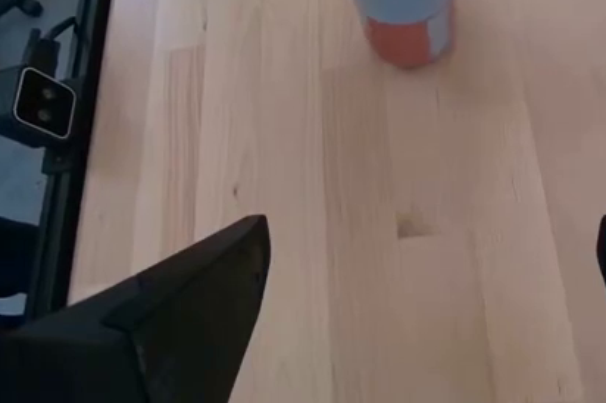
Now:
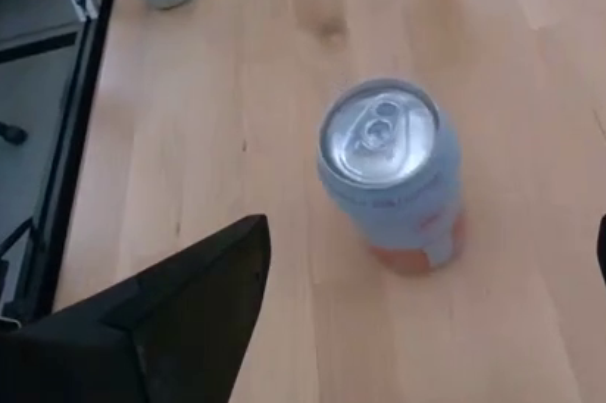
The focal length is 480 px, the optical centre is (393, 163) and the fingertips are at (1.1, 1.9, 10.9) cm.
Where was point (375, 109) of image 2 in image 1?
out of view
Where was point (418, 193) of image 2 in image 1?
out of view
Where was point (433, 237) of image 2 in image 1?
[433, 7]
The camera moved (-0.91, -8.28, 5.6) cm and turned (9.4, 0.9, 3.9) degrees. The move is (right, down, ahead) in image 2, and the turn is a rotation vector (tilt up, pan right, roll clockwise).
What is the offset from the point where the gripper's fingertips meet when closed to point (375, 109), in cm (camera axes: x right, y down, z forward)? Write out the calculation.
Same point in image 1: out of view, so can't triangulate
Depth ≈ 21.2 cm
Right of the camera = (x - centre x) × depth / focal length = (375 - 393) × 21.2 / 480 = -0.8 cm
Down from the camera = (y - centre y) × depth / focal length = (109 - 163) × 21.2 / 480 = -2.4 cm
From the fingertips = (right, down, depth) - fingertips = (-0.8, -2.4, 21.2) - (1.1, 1.9, 10.9) = (-1.9, -4.3, 10.3) cm
Between the fingers? no
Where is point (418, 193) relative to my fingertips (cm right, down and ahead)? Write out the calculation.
Same point in image 1: out of view, so can't triangulate
Depth ≈ 20.2 cm
Right of the camera = (x - centre x) × depth / focal length = (418 - 393) × 20.2 / 480 = 1.1 cm
Down from the camera = (y - centre y) × depth / focal length = (193 - 163) × 20.2 / 480 = 1.3 cm
From the fingertips = (right, down, depth) - fingertips = (1.1, 1.3, 20.2) - (1.1, 1.9, 10.9) = (0.0, -0.6, 9.3) cm
Between the fingers? no
